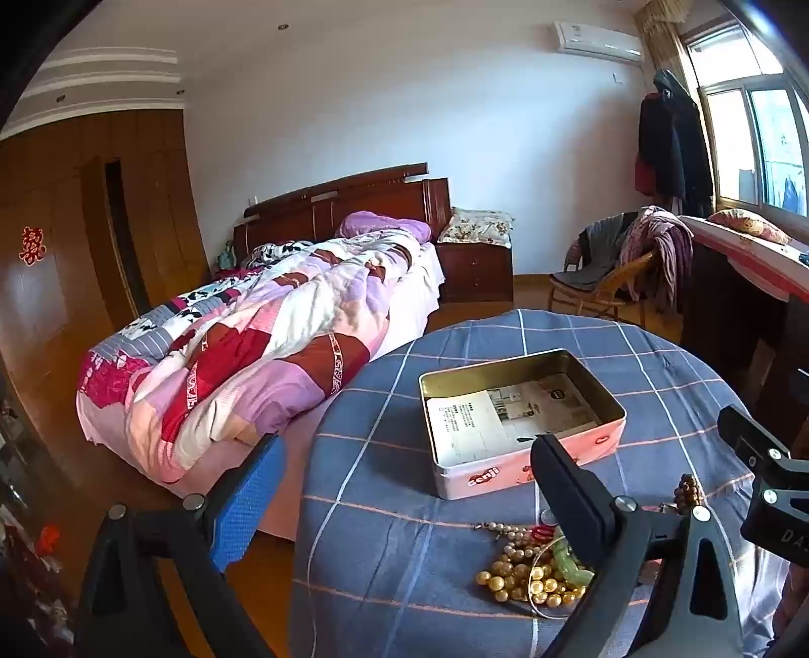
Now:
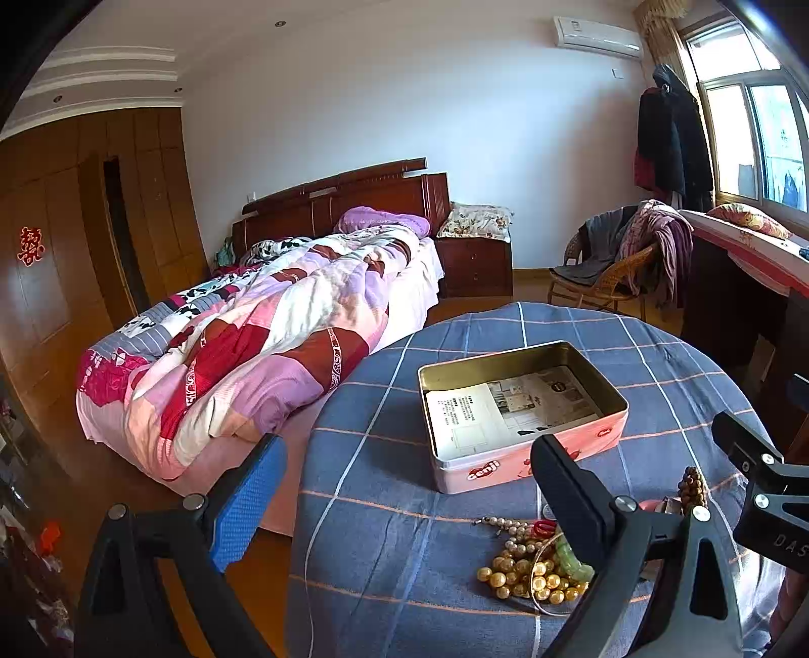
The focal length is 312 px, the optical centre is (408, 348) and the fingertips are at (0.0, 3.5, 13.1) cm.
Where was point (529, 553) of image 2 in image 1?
[527, 558]
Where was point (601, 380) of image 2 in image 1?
[599, 388]
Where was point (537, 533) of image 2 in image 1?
[535, 538]
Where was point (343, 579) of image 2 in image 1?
[345, 583]
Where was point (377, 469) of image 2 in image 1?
[378, 475]
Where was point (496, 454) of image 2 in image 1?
[496, 461]
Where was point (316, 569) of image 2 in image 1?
[318, 573]
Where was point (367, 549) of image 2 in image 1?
[368, 553]
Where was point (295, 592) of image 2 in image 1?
[297, 596]
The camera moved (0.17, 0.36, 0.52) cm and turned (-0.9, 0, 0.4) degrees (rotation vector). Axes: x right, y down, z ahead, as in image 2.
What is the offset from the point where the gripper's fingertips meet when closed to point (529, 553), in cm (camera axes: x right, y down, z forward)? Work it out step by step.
Same point in image 1: (527, 558)
Lens distortion: too large to triangulate
Estimated depth ≈ 17.8 cm
Right of the camera ≈ 8.8 cm
Down from the camera ≈ 14.9 cm
Offset = (right, down, depth) - fingertips = (8.8, 14.9, 17.8) - (0.0, 3.5, 13.1) = (8.8, 11.4, 4.7) cm
Would the fingertips close on that exact spot? no
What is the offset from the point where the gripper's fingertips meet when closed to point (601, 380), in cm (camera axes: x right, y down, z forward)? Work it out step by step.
Same point in image 1: (599, 388)
Lens distortion: too large to triangulate
Estimated depth ≈ 28.4 cm
Right of the camera ≈ 20.5 cm
Down from the camera ≈ 3.3 cm
Offset = (right, down, depth) - fingertips = (20.5, 3.3, 28.4) - (0.0, 3.5, 13.1) = (20.5, -0.2, 15.3) cm
Would the fingertips close on that exact spot? no
